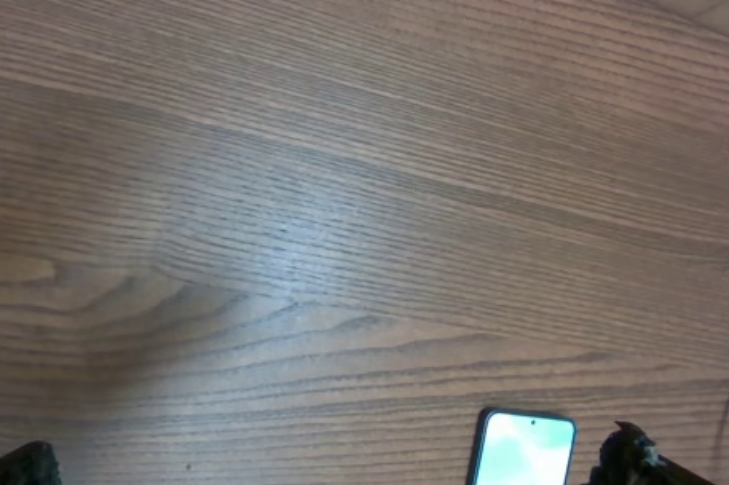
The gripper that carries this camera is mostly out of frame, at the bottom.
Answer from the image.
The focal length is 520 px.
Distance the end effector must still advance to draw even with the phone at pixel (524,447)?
19.9 cm more.
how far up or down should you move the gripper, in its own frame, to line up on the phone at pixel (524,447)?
The gripper should go 18.1 cm down.
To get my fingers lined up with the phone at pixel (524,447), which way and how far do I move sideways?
Looks like 14.4 cm to the right.
